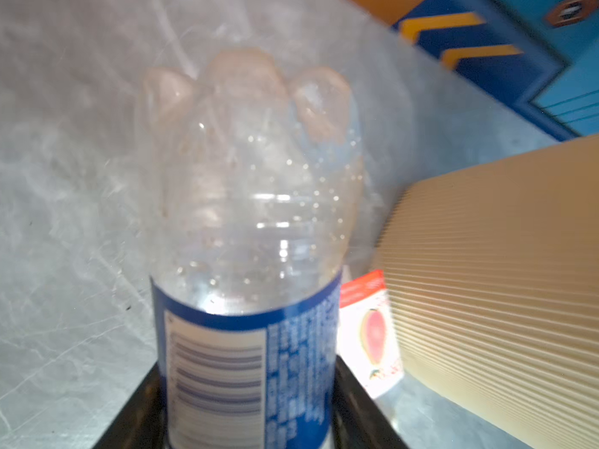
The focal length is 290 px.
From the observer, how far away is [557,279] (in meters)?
0.201

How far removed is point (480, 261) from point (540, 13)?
305mm

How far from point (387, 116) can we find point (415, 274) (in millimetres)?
178

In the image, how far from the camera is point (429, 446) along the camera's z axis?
36.6cm

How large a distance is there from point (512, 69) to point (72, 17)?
0.535m

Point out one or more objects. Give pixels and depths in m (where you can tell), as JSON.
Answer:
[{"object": "bin", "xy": [516, 268], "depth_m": 0.222}, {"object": "blue-labelled bottle", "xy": [246, 231]}]

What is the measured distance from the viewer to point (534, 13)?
0.362 meters

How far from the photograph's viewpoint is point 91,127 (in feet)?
0.601

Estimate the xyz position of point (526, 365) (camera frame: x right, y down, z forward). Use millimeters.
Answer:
(139, 82, 212)

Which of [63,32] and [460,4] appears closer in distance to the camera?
[63,32]

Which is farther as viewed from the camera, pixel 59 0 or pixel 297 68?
pixel 297 68

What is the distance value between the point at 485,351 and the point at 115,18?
35.6cm

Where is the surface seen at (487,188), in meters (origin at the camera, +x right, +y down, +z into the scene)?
(0.156, -0.030, 0.274)

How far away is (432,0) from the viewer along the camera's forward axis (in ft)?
1.140

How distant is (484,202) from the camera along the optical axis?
0.267 metres

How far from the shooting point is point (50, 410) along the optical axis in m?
0.168

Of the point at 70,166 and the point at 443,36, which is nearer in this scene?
the point at 70,166

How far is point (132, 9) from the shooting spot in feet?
0.660
